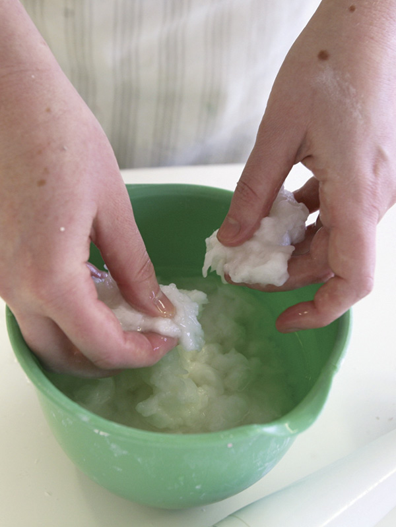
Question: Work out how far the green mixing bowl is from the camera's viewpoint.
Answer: 406 millimetres

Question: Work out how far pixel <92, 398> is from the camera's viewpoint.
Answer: 507 millimetres

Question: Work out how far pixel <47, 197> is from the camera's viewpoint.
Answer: 413 millimetres

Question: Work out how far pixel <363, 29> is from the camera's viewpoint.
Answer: 467 millimetres

